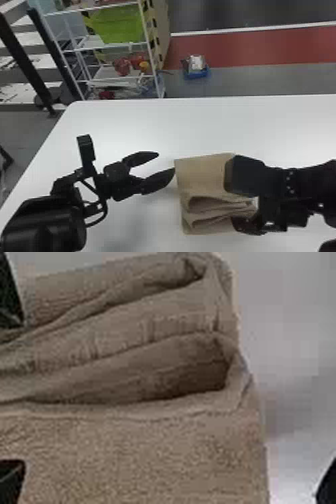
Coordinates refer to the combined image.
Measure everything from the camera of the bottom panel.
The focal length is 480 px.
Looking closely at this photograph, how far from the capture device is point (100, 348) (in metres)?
0.245

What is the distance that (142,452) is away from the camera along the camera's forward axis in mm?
256

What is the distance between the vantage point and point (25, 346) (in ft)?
0.764

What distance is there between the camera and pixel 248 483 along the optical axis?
284mm

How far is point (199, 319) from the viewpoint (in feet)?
0.838

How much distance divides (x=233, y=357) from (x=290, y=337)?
0.071m

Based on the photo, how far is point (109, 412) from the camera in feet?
0.799

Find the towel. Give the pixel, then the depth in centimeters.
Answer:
[136,494], 26.3 centimeters

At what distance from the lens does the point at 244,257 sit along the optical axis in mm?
288

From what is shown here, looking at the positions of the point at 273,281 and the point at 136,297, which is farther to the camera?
the point at 273,281

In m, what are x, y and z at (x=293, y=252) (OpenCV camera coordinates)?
(0.078, -0.078, 0.298)

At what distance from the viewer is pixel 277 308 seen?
30.6 cm

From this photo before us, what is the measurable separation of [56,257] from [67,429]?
0.293ft

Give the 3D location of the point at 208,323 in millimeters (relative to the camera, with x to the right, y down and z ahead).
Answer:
(22, -29, 257)

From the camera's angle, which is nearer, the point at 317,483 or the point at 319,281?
the point at 319,281

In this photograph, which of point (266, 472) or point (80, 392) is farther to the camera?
point (266, 472)

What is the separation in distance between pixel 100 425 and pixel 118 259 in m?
0.091

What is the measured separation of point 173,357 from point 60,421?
0.067m
